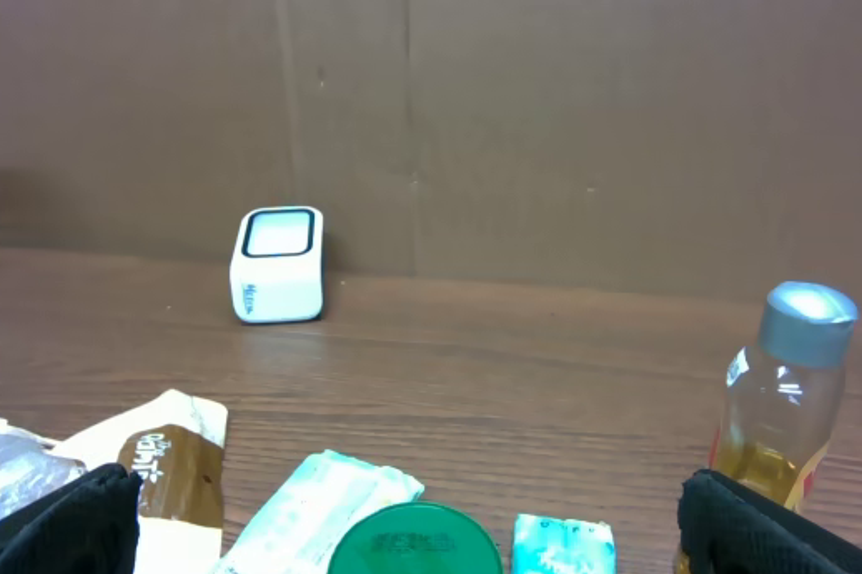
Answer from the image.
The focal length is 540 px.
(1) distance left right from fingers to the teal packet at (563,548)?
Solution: 0.070 m right.
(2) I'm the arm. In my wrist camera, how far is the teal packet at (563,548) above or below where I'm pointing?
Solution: 0.155 m down relative to the gripper axis.
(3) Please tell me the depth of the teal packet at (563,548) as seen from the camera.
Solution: Depth: 0.269 m.
